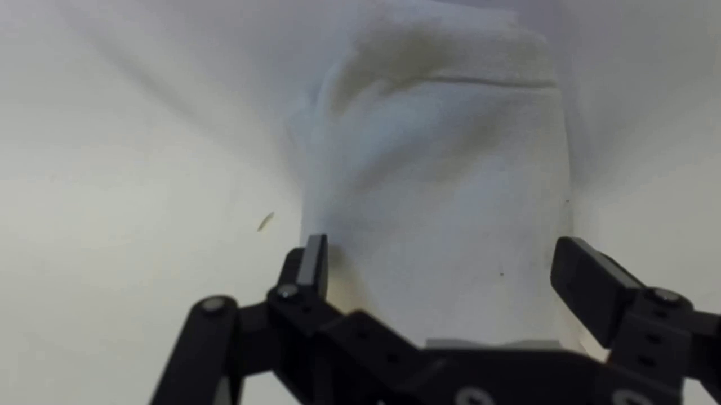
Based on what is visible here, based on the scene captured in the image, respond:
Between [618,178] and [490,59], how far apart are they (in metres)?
0.093

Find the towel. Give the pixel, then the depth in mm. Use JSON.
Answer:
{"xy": [450, 185], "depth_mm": 175}

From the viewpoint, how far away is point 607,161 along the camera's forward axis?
195mm

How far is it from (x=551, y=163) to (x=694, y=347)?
85 mm

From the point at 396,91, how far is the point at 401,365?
11.5cm

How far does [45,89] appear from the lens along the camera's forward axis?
176mm

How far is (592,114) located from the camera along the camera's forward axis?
18.5 centimetres

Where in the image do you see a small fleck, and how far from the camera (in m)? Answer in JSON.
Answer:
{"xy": [265, 221], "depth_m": 0.205}

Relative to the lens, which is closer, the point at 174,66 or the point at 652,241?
the point at 174,66

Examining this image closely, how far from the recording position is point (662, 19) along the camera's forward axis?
169mm

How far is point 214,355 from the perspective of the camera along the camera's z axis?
0.089 m

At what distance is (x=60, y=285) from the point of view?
0.719 feet

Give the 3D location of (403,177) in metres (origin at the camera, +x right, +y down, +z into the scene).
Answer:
(0.018, -0.011, 0.172)

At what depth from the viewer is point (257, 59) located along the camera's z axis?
172mm

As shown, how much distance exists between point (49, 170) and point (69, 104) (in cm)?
3.5

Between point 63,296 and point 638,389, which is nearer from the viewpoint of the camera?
point 638,389

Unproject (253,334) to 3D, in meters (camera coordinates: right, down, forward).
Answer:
(-0.028, 0.034, 0.108)

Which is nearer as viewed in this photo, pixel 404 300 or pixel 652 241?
pixel 404 300

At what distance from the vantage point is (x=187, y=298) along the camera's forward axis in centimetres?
22.4
